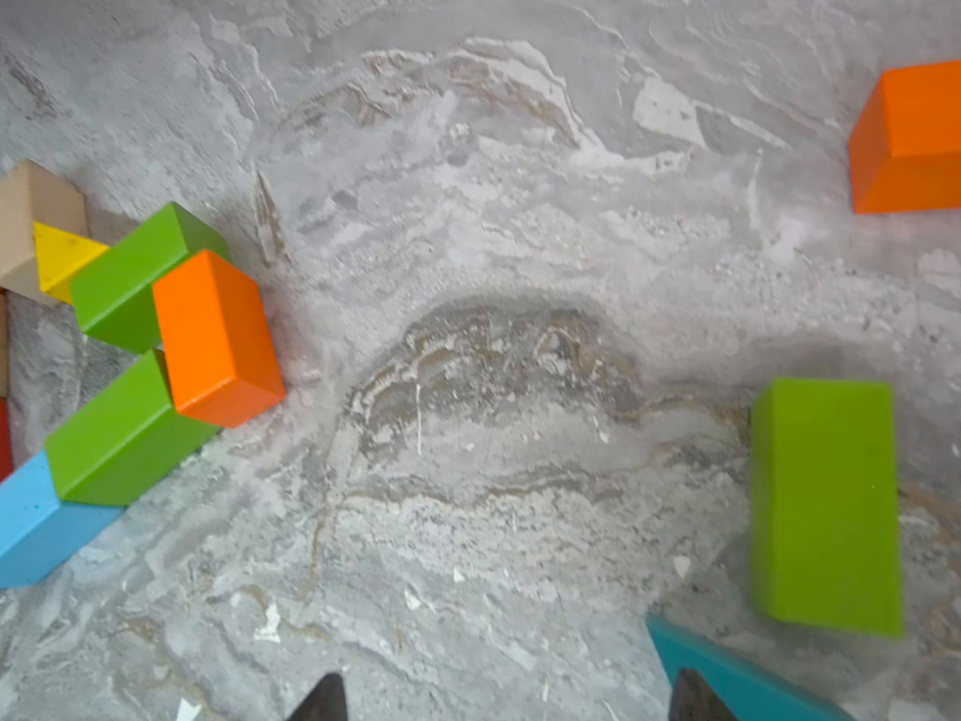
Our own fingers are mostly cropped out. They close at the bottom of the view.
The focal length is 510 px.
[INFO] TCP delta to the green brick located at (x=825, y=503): Right: 3.2 in, up: 0.3 in, forward: 1.8 in.
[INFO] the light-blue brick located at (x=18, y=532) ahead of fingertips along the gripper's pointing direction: 4.0 in.
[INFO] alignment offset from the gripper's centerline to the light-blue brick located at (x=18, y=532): Left: 7.9 in, down: 1.8 in.
